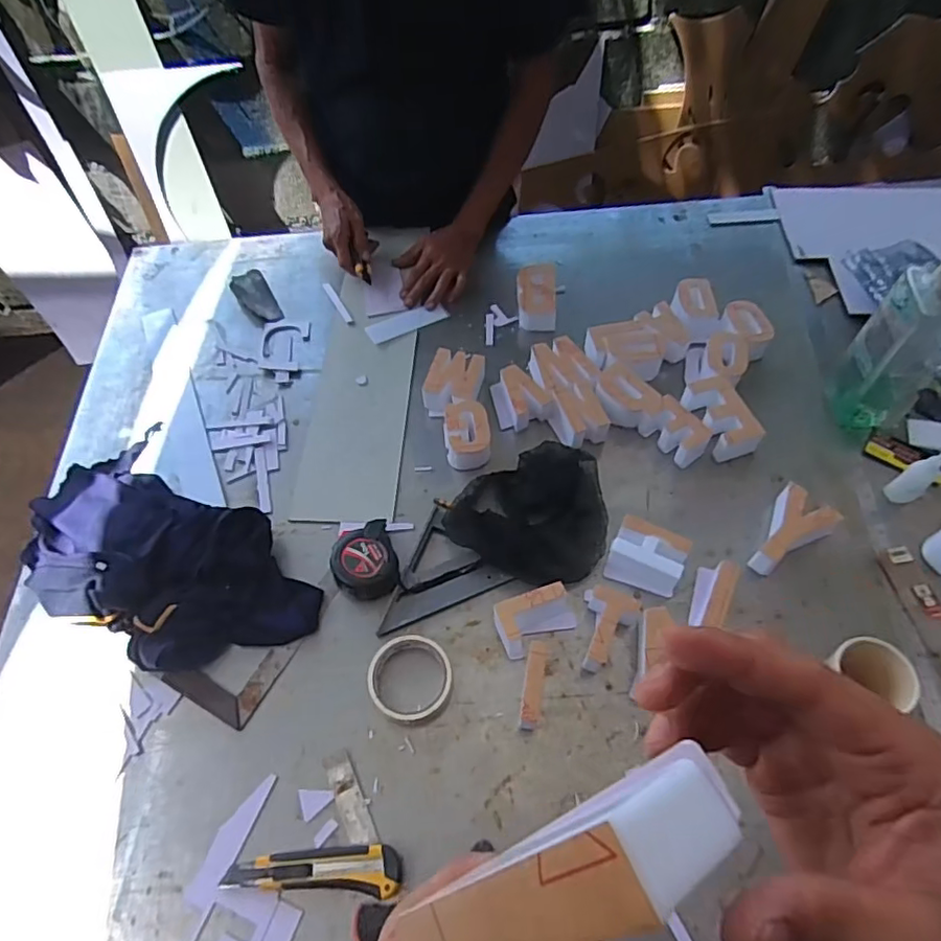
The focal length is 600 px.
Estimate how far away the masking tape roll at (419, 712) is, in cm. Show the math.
Edges: (409, 634), (409, 724)
True span: about 9.8 cm
Span in pixels = 724 - 634 = 90 px
Depth = focal length * true span / span in pixels = 600 * 9.8 / 90 = 65.3 cm
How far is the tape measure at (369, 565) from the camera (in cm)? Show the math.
Edges: (353, 530), (376, 600)
True span: about 8.9 cm
Span in pixels = sqrt((376 - 353)^2 + (600 - 530)^2) = 74 px
Depth = focal length * true span / span in pixels = 600 * 8.9 / 74 = 72.2 cm
